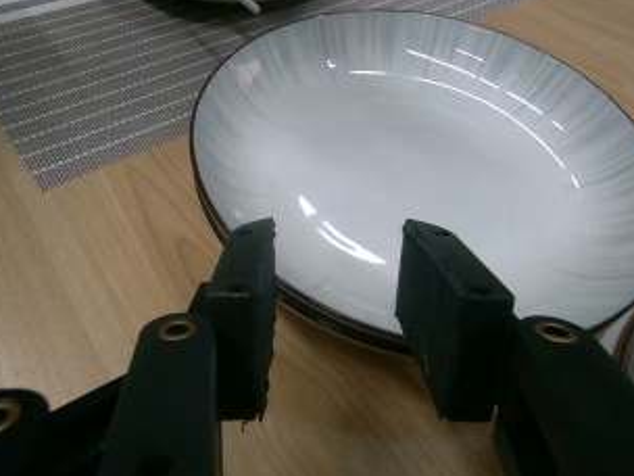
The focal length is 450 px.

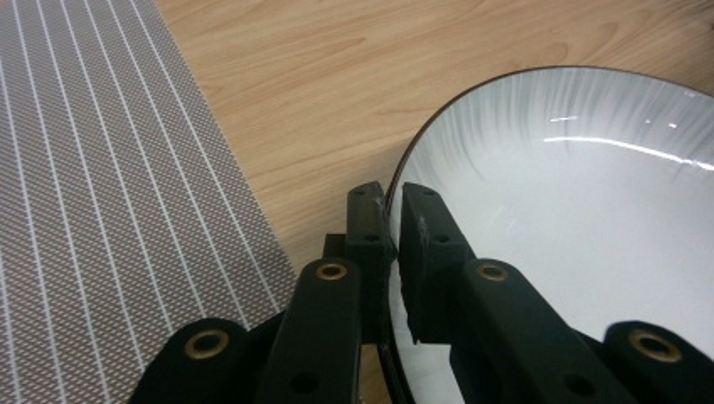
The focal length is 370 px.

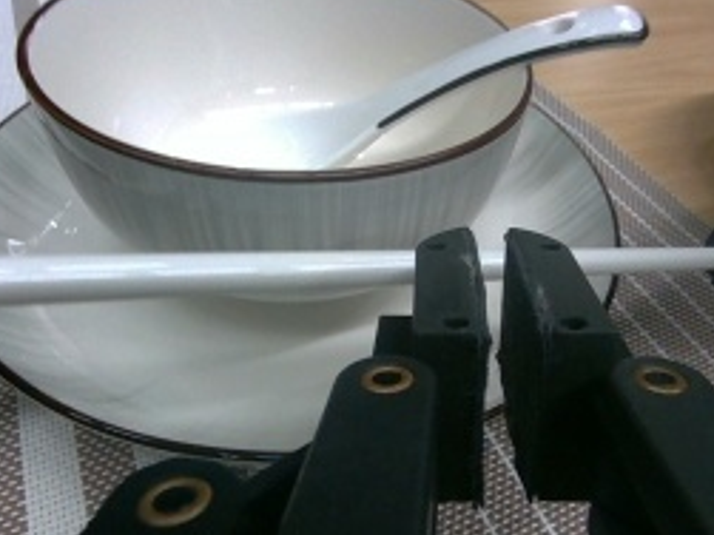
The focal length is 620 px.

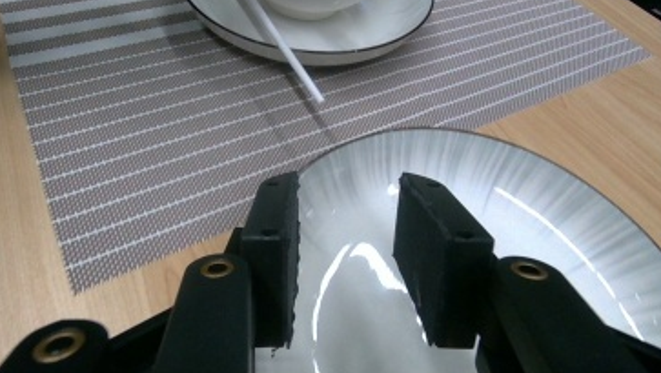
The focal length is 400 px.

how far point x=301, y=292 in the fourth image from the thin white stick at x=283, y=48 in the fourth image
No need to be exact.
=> From point x=301, y=292 in the fourth image to the thin white stick at x=283, y=48 in the fourth image it is 132 mm.
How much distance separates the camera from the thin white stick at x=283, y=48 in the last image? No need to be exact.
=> The estimated depth of the thin white stick at x=283, y=48 in the last image from the camera is 215 mm.
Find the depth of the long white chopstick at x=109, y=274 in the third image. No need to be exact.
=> The long white chopstick at x=109, y=274 in the third image appears at a camera distance of 86 mm.
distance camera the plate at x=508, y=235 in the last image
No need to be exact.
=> In camera coordinates, the plate at x=508, y=235 in the last image has a depth of 194 mm.
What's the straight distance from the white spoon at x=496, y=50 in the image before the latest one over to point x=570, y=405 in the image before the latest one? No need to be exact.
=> Straight-line distance, the white spoon at x=496, y=50 in the image before the latest one to point x=570, y=405 in the image before the latest one: 106 mm.
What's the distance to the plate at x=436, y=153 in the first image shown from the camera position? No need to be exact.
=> The plate at x=436, y=153 in the first image shown appears at a camera distance of 215 mm.
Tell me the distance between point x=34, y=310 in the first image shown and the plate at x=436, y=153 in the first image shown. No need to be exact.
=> The Euclidean distance from point x=34, y=310 in the first image shown to the plate at x=436, y=153 in the first image shown measures 180 mm.
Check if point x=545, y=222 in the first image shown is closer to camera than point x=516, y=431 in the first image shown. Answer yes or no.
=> No.
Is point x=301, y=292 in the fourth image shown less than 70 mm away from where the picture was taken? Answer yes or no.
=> No.
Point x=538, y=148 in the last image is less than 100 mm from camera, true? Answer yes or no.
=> No.
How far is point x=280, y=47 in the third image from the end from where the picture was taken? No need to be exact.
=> Point x=280, y=47 in the third image from the end has a depth from the camera of 220 mm.
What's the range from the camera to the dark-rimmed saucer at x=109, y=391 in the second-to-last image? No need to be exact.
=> The depth of the dark-rimmed saucer at x=109, y=391 in the second-to-last image is 136 mm.
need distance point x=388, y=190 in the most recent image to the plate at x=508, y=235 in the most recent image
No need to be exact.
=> Between point x=388, y=190 in the most recent image and the plate at x=508, y=235 in the most recent image, the distance is 62 mm.
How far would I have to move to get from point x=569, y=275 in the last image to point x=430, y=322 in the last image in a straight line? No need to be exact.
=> In the real scene, point x=569, y=275 in the last image and point x=430, y=322 in the last image are separated by 139 mm, point to point.
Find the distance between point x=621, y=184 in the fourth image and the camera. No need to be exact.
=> Point x=621, y=184 in the fourth image lies at roughly 252 mm from the camera.
